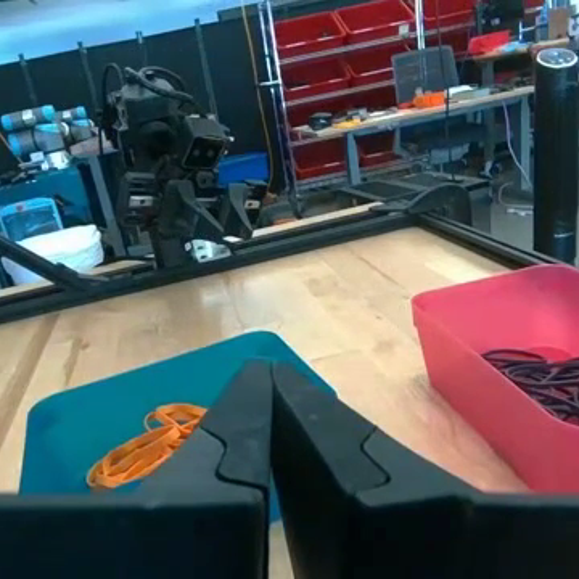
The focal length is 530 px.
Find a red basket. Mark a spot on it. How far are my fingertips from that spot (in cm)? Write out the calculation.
Where the fingertips would meet: at (272, 382), depth: about 10.9 cm
Red basket: at (312, 32), depth: about 347.7 cm
Forward = object depth - fingertip depth = 347.7 - 10.9 = 336.8 cm
Right of the fingertips: about 59.8 cm
Down from the fingertips: about -175.5 cm
Total distance = sqrt(forward^2 + right^2 + down^2) = sqrt(336.8^2 + 59.8^2 + (-175.5)^2) = 384.5 cm
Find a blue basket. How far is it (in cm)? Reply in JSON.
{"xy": [87, 418], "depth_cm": 37.9}
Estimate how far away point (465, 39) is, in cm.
345.2
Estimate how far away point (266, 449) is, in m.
0.069
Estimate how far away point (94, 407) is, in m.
0.379
